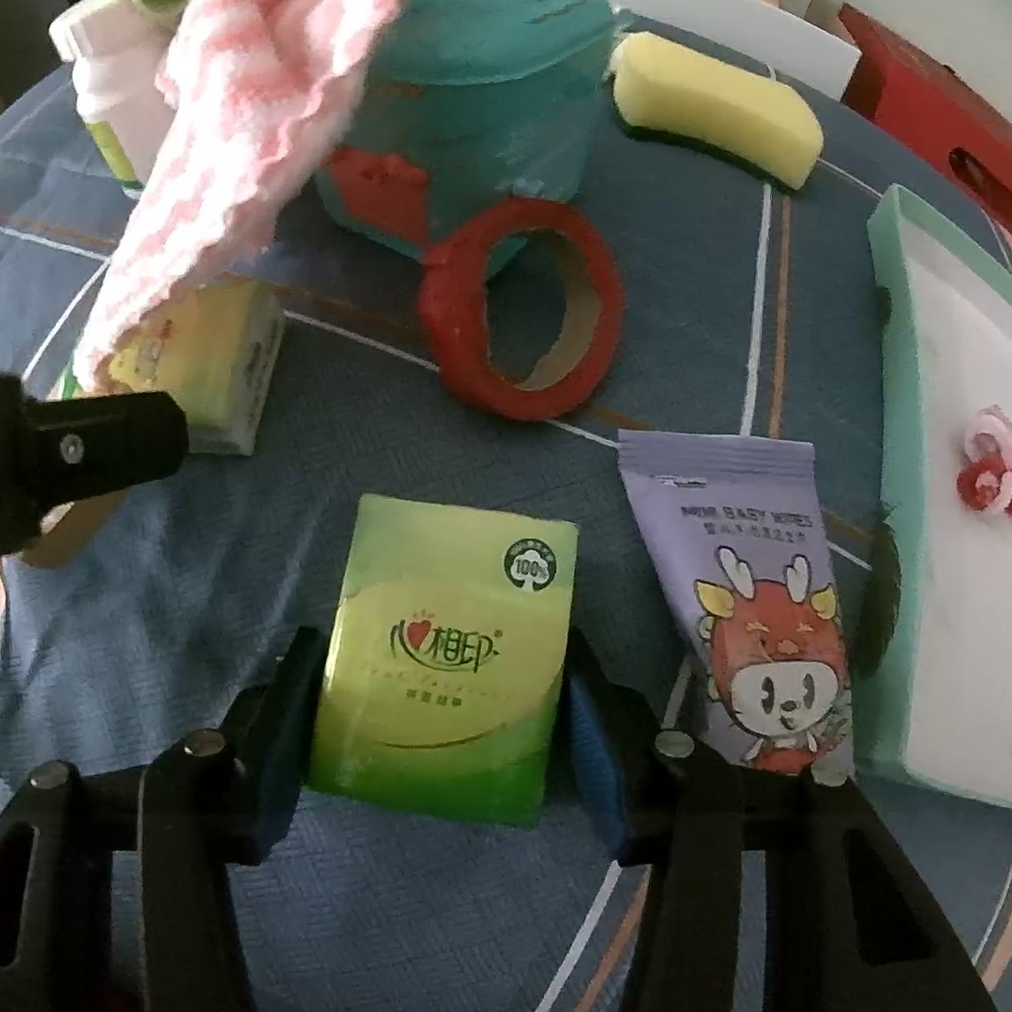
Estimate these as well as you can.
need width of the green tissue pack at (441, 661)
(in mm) Approximately 45 mm
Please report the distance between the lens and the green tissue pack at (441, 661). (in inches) Approximately 3.9 in
